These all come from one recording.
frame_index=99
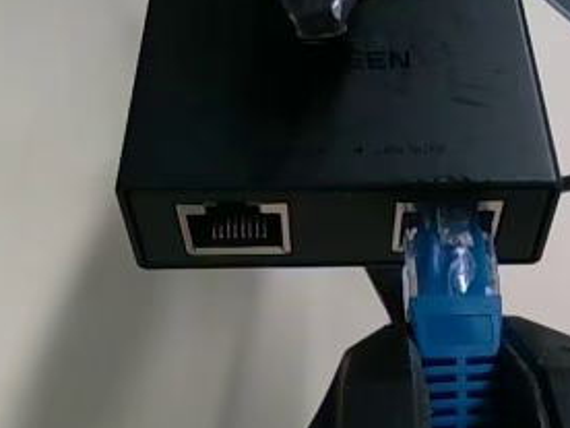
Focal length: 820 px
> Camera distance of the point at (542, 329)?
about 88 mm
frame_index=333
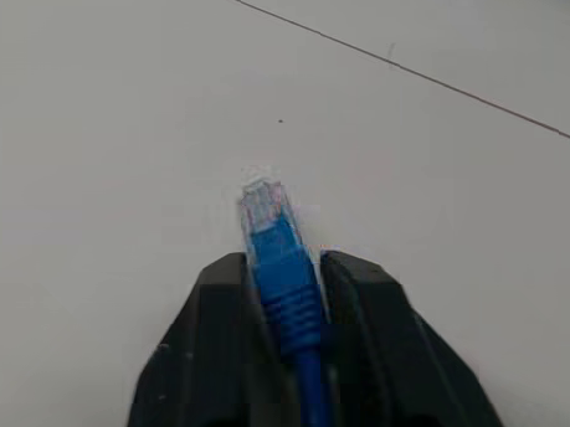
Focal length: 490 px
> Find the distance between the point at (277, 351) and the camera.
about 92 mm
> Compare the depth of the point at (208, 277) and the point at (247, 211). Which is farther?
the point at (247, 211)
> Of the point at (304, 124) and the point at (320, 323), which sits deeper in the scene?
the point at (304, 124)
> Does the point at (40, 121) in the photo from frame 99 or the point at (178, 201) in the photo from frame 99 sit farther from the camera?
the point at (40, 121) in the photo from frame 99
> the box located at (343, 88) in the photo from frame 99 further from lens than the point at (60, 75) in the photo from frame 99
no
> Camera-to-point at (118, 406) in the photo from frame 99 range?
about 219 mm
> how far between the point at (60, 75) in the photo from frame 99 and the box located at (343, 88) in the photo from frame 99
about 185 mm
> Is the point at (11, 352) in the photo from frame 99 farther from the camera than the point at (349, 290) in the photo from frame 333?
yes
